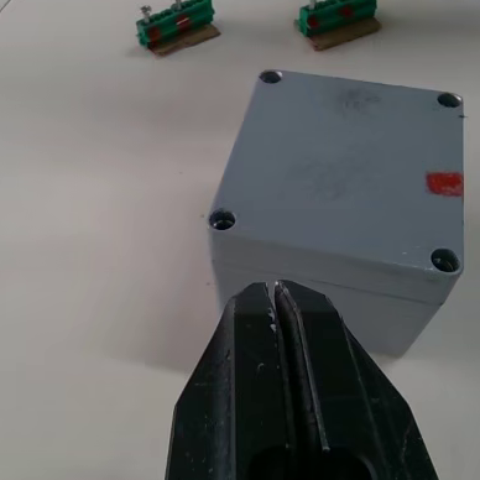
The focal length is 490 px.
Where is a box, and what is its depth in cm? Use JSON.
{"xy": [340, 194], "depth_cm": 14.5}
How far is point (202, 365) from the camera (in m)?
0.07
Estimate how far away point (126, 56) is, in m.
0.29
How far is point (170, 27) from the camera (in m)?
0.28
